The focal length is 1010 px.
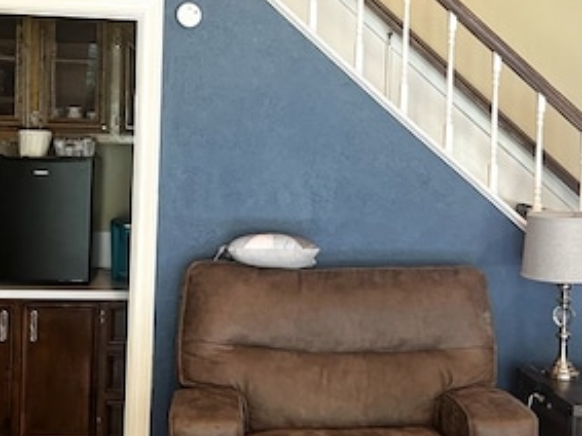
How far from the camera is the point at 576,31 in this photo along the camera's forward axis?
5163 millimetres

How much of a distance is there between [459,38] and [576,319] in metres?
1.67

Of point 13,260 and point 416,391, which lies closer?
point 416,391

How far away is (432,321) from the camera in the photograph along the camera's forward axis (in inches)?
150

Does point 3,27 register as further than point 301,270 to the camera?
Yes

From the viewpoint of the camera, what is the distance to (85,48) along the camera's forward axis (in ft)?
15.5

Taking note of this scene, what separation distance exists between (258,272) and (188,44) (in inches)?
37.2

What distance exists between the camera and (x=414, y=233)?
13.5 feet

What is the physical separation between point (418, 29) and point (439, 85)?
18.9 inches

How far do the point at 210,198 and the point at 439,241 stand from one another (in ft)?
3.08

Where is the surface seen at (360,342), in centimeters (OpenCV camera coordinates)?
(26, 46, 378)

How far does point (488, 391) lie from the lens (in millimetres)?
3631

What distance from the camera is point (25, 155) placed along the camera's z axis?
4.61 metres

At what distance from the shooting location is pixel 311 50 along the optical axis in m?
4.01

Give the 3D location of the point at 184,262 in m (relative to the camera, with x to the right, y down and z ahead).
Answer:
(-0.43, 0.17, 4.06)

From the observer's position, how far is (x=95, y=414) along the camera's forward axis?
177 inches

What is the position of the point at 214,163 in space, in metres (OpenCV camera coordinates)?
(-0.30, -0.22, 4.03)

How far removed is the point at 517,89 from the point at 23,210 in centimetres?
253

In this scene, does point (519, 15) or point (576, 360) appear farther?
point (519, 15)

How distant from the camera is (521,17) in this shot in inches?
203

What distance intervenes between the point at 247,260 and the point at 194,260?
32 cm
